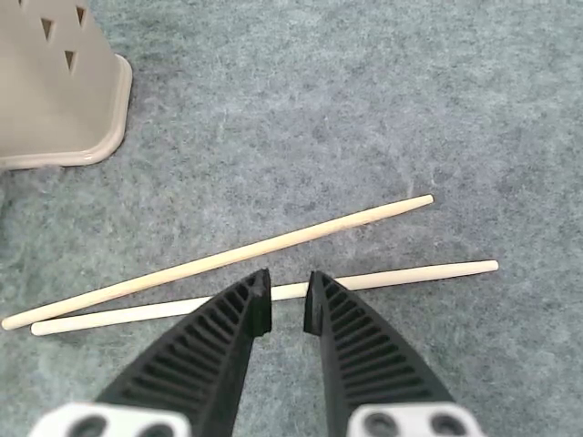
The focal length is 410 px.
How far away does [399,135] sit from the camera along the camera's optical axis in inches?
7.93

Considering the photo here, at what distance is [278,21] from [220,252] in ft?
0.468

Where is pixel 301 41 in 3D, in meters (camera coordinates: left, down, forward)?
(0.000, -0.100, 0.231)

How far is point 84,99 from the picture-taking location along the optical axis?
0.182m

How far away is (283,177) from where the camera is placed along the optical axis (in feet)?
0.644

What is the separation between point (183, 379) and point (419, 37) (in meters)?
0.213

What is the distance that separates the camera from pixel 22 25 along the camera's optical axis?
0.469 feet

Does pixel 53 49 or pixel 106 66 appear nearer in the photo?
pixel 53 49

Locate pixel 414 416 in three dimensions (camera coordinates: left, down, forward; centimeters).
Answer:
(-2.0, 3.5, 7.4)

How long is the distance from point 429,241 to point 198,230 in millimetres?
103

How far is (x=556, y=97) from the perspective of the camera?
20.5 cm

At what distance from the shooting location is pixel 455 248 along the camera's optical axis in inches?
6.97

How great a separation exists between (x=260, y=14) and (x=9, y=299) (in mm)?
197

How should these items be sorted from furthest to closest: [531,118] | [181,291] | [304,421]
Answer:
[531,118] > [181,291] > [304,421]

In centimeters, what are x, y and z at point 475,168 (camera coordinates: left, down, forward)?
(-8.1, -2.4, 19.2)

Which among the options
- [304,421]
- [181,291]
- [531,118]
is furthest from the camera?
[531,118]

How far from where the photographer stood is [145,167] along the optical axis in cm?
20.3

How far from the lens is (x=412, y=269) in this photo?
0.174 m

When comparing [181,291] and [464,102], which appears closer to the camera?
[181,291]

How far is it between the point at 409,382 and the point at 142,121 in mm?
186

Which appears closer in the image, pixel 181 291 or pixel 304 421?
pixel 304 421

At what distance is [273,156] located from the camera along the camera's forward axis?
20.1 centimetres

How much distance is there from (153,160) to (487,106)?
16.8 cm
